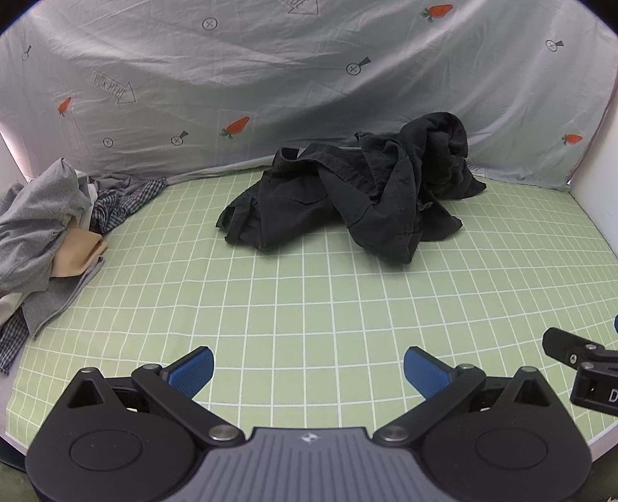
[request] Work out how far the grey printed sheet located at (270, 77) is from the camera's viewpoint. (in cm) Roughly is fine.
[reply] About 47 cm from the camera.
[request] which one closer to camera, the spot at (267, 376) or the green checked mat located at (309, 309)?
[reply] The spot at (267, 376) is nearer.
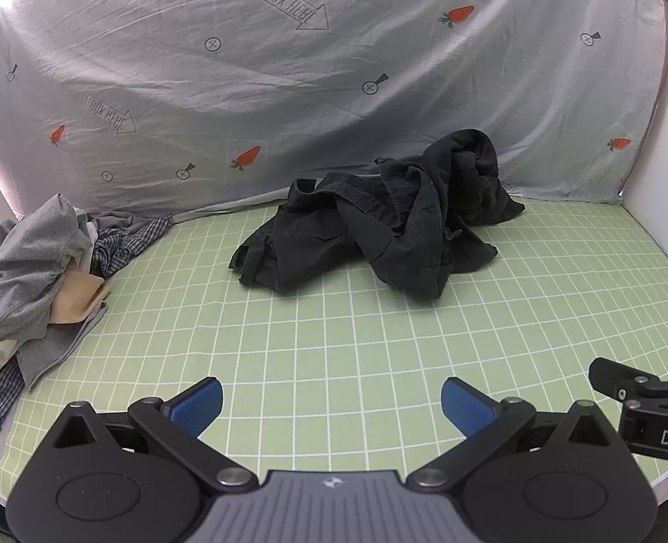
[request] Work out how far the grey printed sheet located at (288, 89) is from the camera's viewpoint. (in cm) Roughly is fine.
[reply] About 55 cm from the camera.
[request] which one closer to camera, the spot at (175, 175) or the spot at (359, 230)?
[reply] The spot at (359, 230) is nearer.
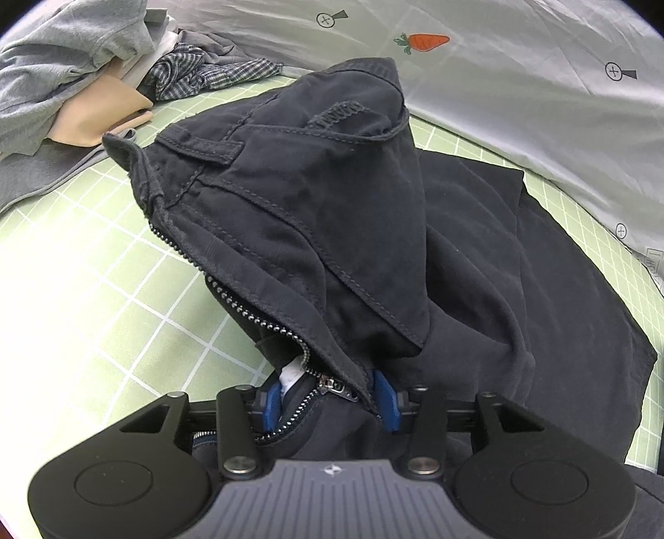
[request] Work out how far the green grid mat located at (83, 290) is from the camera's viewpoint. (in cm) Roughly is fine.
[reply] About 19 cm from the camera.
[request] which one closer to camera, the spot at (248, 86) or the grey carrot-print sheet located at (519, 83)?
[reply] The grey carrot-print sheet located at (519, 83) is nearer.
